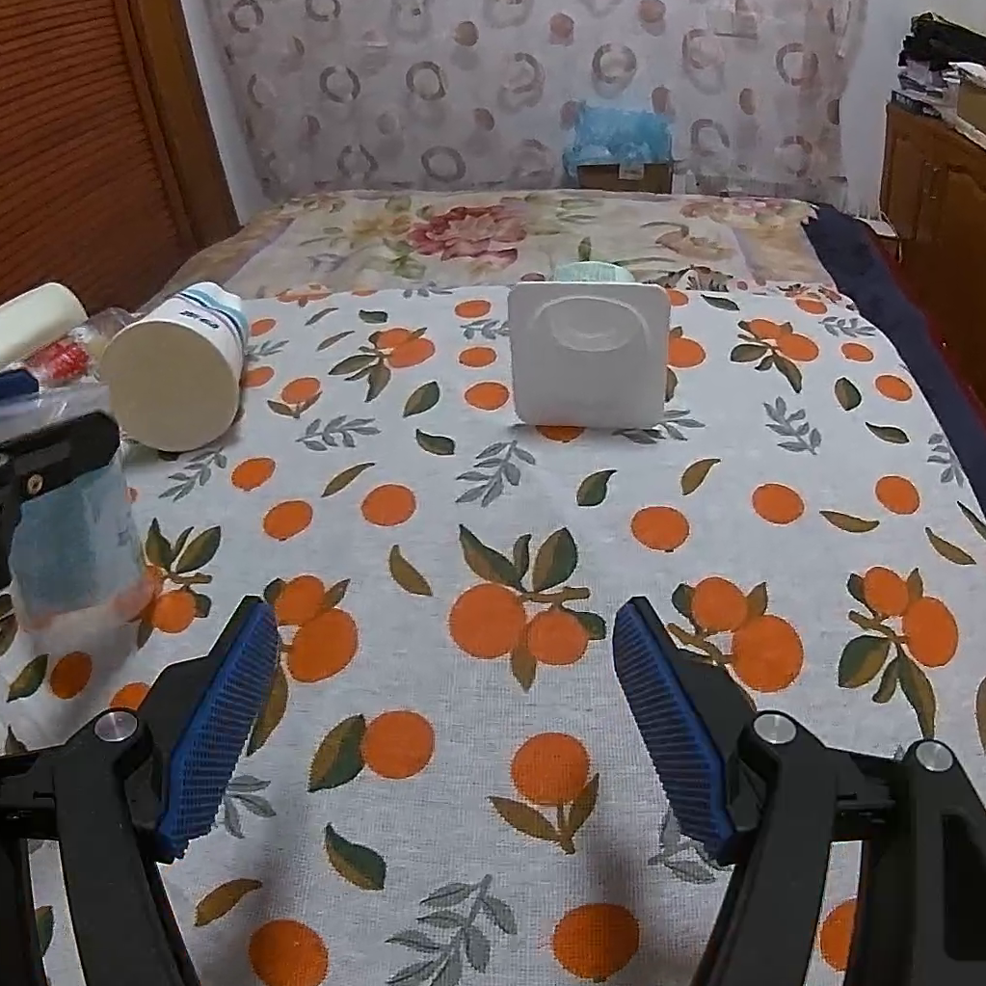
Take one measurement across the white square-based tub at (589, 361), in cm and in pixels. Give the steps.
Physical size ~ 6.3 cm
Edge pixels: (510, 345), (667, 347)
Size in the image = sqrt((667 - 510)**2 + (347 - 345)**2) = 157 px
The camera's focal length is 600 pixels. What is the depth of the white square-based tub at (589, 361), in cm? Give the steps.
Distance from the camera = focal length * physical size / size in the image = 600 * 6.3 / 157 = 24.1 cm
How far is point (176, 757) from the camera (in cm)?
6.7
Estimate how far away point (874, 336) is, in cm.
26.7
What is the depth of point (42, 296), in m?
0.330
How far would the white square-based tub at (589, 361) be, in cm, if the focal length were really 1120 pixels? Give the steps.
Distance from the camera = focal length * physical size / size in the image = 1120 * 6.3 / 157 = 44.9 cm
